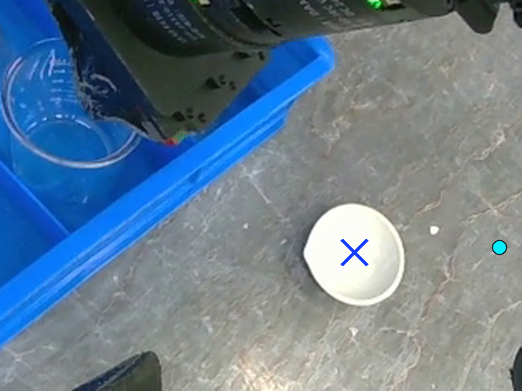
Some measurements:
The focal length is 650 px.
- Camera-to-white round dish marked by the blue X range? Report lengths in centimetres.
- 41.9 centimetres
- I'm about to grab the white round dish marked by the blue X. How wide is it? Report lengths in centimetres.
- 6.6 centimetres
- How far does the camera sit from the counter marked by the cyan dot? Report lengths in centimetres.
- 48.3 centimetres
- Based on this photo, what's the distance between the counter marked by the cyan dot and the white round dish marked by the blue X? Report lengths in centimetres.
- 12.6 centimetres
